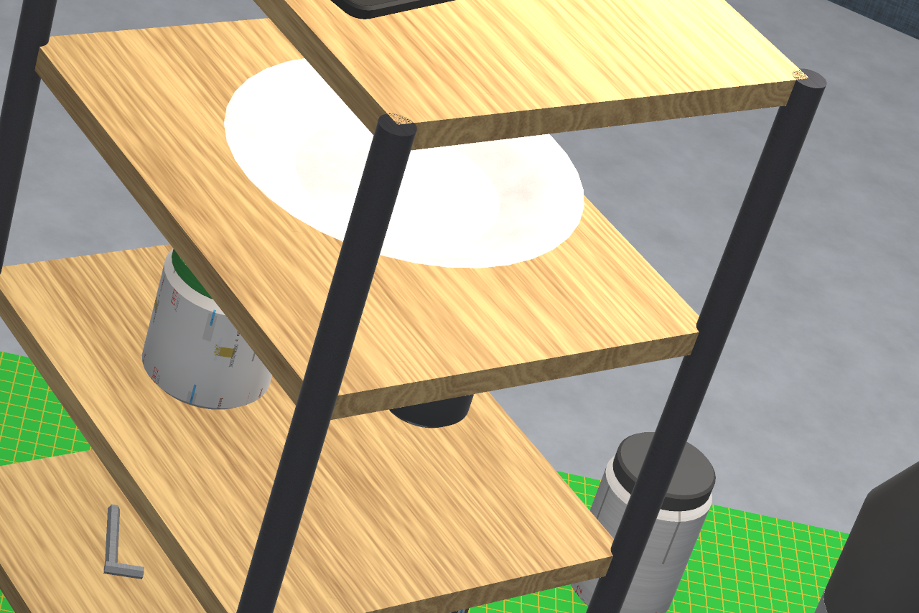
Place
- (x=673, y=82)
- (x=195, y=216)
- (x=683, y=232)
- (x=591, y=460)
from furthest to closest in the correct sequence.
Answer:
(x=683, y=232) → (x=591, y=460) → (x=195, y=216) → (x=673, y=82)

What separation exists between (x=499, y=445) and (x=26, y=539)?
33.3 cm

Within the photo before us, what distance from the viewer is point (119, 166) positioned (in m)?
1.65

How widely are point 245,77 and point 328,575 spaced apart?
1.049 feet

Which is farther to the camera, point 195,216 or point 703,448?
point 703,448

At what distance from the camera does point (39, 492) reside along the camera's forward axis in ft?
6.32

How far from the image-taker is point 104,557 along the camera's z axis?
6.201ft

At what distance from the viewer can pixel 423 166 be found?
5.602 ft

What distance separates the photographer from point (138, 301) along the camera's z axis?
1831mm

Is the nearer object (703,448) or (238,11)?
(703,448)

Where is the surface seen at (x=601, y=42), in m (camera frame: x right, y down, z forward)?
(0.077, -0.144, 1.524)

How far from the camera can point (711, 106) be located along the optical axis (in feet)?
5.00

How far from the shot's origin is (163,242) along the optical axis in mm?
3381

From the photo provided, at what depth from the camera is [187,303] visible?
5.622 feet

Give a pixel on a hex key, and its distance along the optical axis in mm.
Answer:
(113, 548), 1888 mm

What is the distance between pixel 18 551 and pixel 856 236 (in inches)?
84.07

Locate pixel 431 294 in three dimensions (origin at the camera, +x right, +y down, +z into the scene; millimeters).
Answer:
(-16, -7, 1605)

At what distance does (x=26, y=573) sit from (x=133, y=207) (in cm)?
159.9
